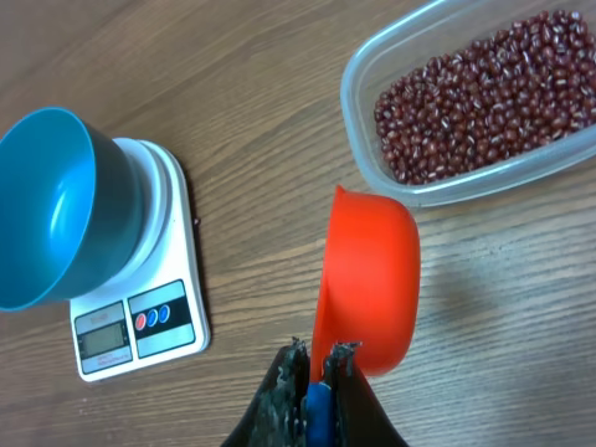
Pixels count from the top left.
I'd like the distance from the camera to the surface at 501,97.
=> The camera is 9 inches from the surface at 501,97.
Compute the depth of the surface at 594,145 in camera coordinates.
=> 7 inches from the camera.
Is the surface at 159,162 at a shallower depth than the surface at 106,222? Write 1 for yes and 0 for no.
=> 0
